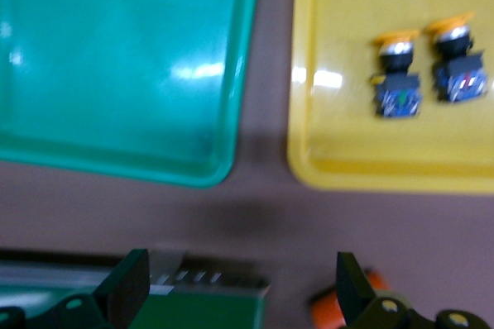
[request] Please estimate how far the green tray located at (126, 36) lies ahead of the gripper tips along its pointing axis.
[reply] 0.159 meters
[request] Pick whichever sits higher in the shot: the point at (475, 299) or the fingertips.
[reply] the fingertips
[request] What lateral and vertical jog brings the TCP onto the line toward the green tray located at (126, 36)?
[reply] 0.122 meters to the left, 0.145 meters up
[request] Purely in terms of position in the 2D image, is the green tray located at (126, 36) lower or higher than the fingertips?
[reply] higher
